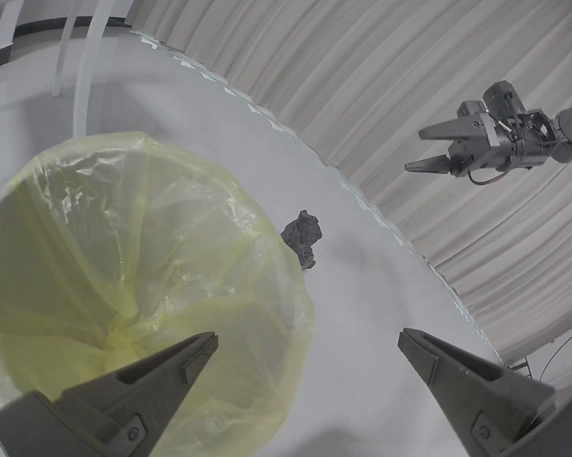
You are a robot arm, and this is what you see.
- camera range gap the point at (402, 205) over the point at (360, 91): 0.224m.
- the point at (309, 55) distance from viewpoint: 0.931m.
- the point at (309, 383) or the point at (325, 72) farther away: The point at (325, 72).
- Euclidean distance the point at (329, 282) to the point at (360, 91): 1.078m.
- the point at (226, 134) ↔ the point at (309, 55) distance: 0.747m.
- farther-by the point at (226, 134) vs the point at (329, 282): 0.183m.
